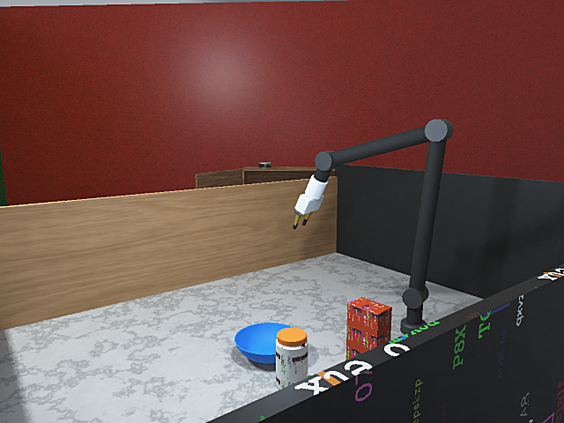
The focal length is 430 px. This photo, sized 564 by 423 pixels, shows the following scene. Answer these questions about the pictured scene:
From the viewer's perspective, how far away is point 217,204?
176.4 cm

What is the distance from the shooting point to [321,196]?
1.443 meters

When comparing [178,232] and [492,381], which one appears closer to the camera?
[492,381]

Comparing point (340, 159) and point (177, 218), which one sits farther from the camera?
point (177, 218)

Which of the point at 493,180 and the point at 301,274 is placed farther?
the point at 301,274

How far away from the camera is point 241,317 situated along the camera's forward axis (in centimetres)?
145.1

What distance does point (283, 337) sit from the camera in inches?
40.29

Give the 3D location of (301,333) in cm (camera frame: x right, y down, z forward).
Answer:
(4.8, 29.6, 104.1)

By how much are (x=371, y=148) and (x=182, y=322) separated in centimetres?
82.4

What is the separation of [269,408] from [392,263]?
5.636 feet

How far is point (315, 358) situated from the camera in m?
1.190

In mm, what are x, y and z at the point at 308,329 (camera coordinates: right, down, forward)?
(85, 374, 1364)

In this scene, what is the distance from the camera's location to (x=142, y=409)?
0.975 meters

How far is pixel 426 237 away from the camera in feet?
4.097

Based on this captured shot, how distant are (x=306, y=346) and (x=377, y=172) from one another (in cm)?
110.7

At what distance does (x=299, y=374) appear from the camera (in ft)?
3.345

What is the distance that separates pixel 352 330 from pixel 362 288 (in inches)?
24.53
